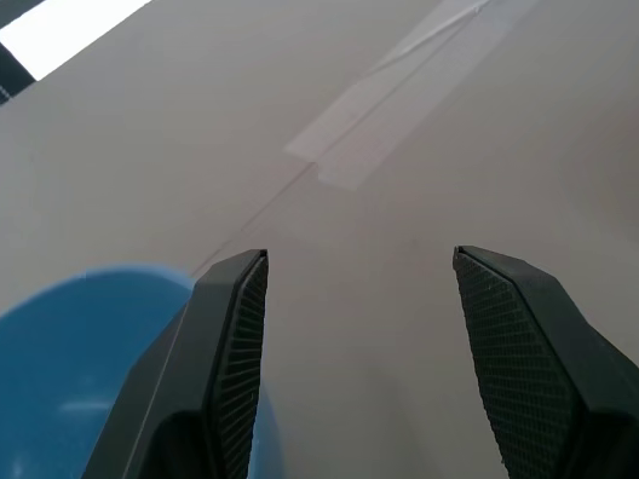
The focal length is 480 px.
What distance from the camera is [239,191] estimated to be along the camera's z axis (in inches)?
10.82

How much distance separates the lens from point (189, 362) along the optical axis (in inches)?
2.55

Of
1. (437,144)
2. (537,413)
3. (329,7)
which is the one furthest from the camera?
(329,7)

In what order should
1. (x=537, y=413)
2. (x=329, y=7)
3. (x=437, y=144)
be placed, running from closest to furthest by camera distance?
1. (x=537, y=413)
2. (x=437, y=144)
3. (x=329, y=7)

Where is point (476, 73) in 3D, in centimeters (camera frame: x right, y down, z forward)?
(8.5, -9.0, 25.4)

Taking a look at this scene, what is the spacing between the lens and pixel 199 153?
0.318 m

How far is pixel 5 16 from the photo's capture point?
0.693 metres

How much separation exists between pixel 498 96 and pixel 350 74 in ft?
0.334

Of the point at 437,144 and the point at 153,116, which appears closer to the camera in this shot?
the point at 437,144

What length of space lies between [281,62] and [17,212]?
9.56 inches

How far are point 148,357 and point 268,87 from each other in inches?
11.61

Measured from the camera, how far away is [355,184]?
240 millimetres

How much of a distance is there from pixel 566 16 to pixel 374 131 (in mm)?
122

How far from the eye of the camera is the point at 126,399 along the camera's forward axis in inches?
2.47

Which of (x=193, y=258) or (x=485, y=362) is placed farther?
(x=193, y=258)

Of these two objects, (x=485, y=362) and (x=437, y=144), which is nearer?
(x=485, y=362)

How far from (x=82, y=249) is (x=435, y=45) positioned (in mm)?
256

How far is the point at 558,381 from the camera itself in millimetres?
63

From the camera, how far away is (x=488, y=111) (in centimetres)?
23.3

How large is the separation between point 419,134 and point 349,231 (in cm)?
6.6

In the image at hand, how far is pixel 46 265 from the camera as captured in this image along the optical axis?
310mm

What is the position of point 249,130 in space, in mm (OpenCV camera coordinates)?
(-45, -72, 309)

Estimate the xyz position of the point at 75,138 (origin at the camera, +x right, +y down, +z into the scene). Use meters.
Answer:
(-0.219, -0.091, 0.421)
